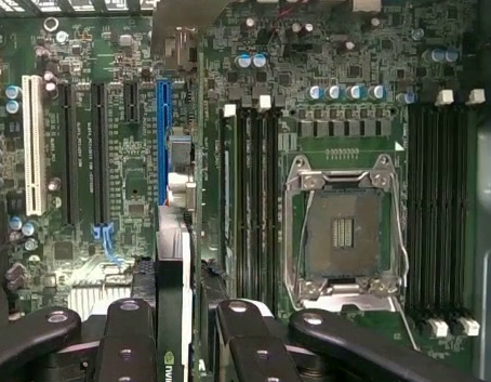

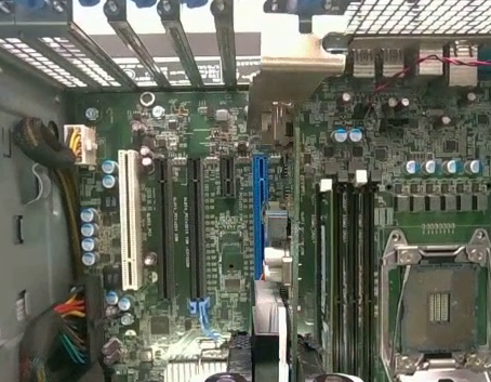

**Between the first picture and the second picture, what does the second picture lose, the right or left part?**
right

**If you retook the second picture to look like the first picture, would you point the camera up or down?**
down

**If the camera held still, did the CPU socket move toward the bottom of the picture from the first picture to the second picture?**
yes

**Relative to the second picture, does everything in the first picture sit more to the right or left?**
left

